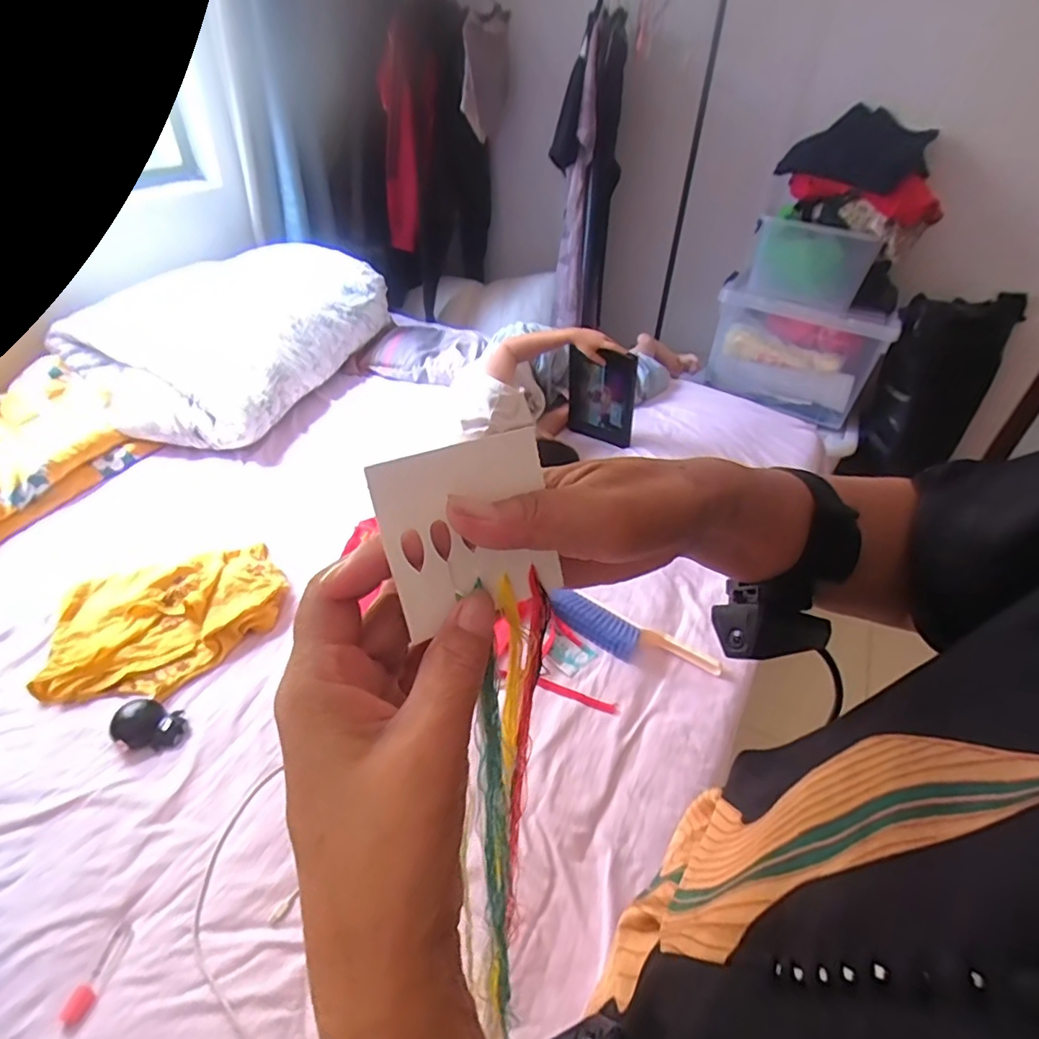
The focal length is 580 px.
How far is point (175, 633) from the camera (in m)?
0.911
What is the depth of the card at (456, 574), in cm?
20.9
